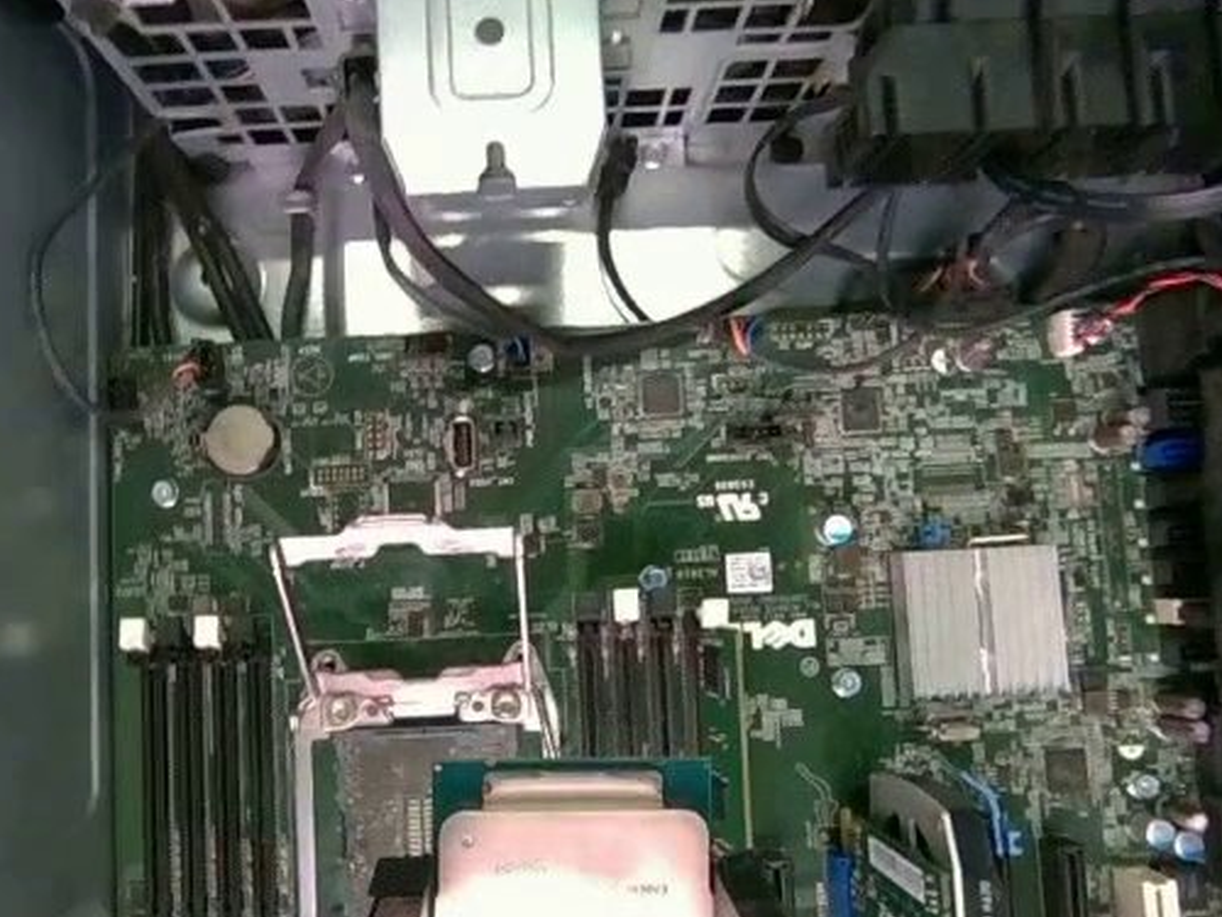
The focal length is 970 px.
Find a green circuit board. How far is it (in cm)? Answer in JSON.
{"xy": [692, 475], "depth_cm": 28.3}
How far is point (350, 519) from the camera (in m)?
0.283
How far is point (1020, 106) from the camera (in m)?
0.214
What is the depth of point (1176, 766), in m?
0.274
